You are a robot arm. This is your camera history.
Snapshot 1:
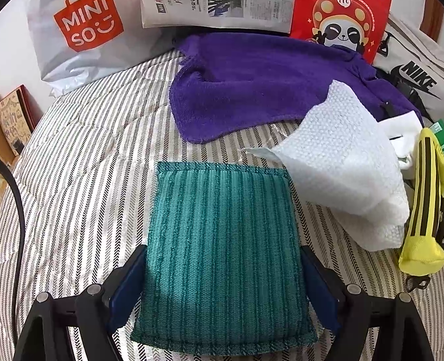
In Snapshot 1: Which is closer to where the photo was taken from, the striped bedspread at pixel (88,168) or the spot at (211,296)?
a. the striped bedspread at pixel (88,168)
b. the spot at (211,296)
b
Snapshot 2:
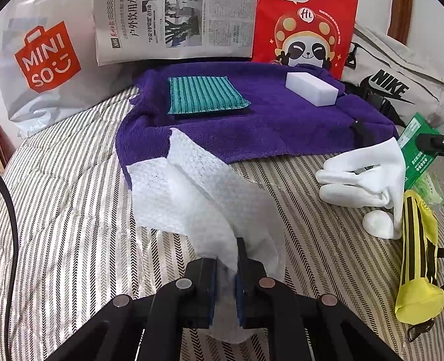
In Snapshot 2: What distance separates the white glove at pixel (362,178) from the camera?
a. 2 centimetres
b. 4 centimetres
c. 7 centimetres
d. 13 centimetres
d
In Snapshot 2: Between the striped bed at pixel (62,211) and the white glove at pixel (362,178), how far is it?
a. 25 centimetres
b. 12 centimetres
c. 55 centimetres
a
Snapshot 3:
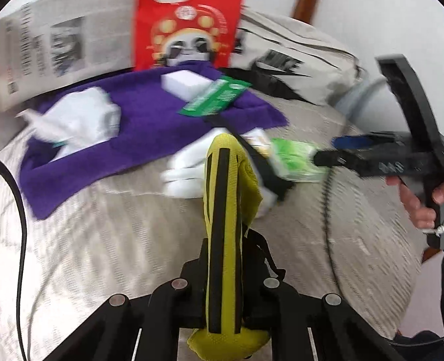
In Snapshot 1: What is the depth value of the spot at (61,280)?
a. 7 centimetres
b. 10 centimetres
b
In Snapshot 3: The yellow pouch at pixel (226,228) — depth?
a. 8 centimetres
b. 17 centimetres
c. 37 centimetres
a
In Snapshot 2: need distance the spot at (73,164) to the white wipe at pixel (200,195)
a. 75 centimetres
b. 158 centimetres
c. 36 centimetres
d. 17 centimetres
d
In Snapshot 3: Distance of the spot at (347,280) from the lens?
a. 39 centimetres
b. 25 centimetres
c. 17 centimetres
c
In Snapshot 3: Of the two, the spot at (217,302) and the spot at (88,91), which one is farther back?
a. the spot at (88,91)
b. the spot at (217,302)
a
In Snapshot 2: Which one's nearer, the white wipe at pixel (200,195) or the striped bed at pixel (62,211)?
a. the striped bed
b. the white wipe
b
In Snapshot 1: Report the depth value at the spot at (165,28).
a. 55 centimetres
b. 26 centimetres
b
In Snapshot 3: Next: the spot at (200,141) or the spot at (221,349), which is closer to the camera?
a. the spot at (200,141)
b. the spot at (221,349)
b
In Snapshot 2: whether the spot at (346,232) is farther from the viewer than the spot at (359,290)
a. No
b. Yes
b
